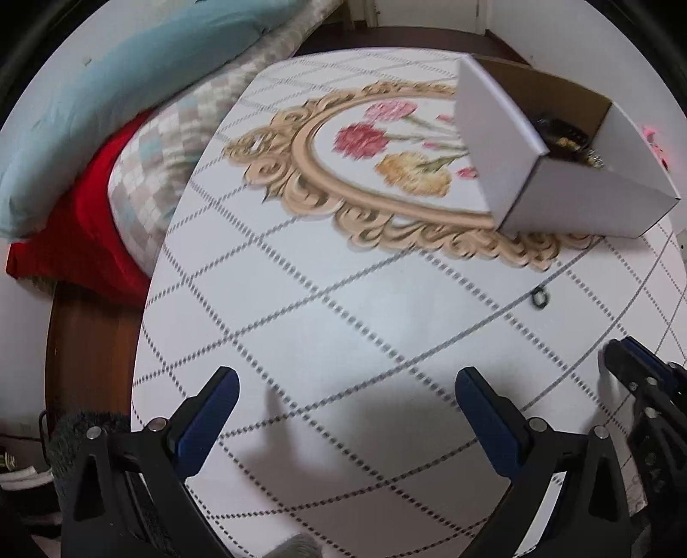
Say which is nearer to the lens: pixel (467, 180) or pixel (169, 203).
pixel (467, 180)
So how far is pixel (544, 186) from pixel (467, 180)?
roughly 6.9 cm
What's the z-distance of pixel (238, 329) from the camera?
roughly 15.1 cm
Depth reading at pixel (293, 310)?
roughly 14.9 cm
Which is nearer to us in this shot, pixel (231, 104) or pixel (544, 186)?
pixel (544, 186)
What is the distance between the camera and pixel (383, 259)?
roughly 15.0 cm
